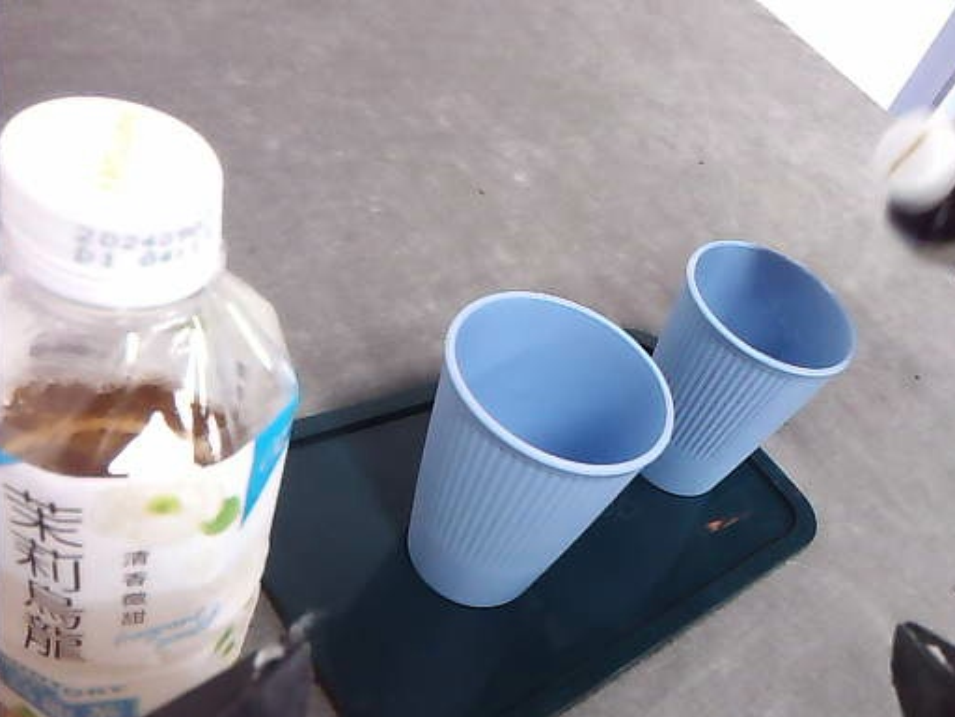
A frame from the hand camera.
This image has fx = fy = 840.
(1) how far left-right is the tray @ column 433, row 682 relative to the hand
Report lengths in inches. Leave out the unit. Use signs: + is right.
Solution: -2.5
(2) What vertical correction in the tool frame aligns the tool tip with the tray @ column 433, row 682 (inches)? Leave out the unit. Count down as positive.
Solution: 4.8
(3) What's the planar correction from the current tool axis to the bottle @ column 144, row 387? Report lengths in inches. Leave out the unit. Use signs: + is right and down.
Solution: [-3.1, -1.2]
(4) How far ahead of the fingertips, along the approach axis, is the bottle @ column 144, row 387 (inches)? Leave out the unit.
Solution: 1.3
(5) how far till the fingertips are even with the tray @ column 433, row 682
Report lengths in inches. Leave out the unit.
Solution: 6.3
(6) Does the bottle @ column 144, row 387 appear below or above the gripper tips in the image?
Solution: above
